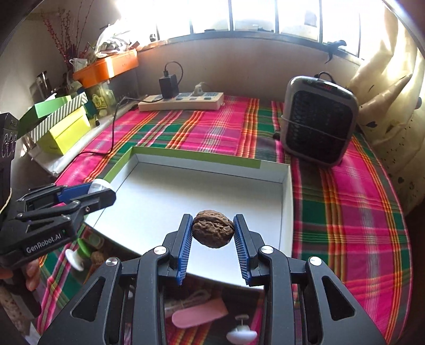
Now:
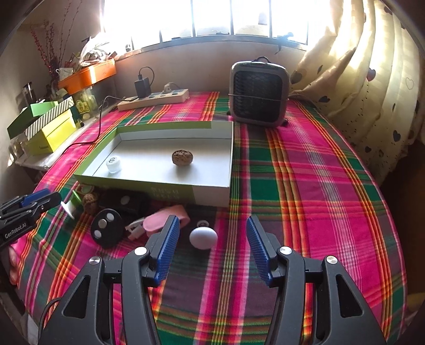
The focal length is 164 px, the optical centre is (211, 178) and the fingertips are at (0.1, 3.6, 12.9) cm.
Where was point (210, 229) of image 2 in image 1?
[250, 331]
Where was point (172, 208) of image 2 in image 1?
[208, 304]
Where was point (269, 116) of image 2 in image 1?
[328, 155]
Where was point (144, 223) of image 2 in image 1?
[173, 317]
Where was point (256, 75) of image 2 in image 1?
[322, 101]
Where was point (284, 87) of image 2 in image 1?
[353, 123]
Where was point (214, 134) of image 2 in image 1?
[262, 176]
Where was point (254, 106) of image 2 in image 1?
[313, 140]
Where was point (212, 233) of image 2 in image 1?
[252, 335]
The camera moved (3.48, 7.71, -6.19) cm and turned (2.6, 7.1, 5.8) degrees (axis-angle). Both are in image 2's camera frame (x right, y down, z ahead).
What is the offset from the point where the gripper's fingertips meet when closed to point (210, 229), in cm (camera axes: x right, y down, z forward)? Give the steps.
In image 1: (250, 331)
Lens distortion: too large to triangulate
Estimated depth ≈ 14.3 cm
Right of the camera ≈ -0.1 cm
Down from the camera ≈ 4.6 cm
From the fingertips = (right, down, depth) − fingertips = (-0.1, 4.6, 14.3) − (0.1, 3.6, 12.9) = (-0.2, 1.0, 1.4) cm
Would closing now pinch that exact spot? maybe
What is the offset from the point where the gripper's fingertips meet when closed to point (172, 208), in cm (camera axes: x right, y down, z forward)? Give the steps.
In image 1: (208, 304)
Lens distortion: too large to triangulate
Estimated depth ≈ 16.2 cm
Right of the camera = (x − centre x) × depth / focal length = (172 − 211) × 16.2 / 164 = -3.9 cm
Down from the camera = (y − centre y) × depth / focal length = (208 − 178) × 16.2 / 164 = 3.0 cm
From the fingertips = (right, down, depth) − fingertips = (-3.9, 3.0, 16.2) − (0.1, 3.6, 12.9) = (-4.0, -0.6, 3.3) cm
Would closing now pinch that exact spot? no
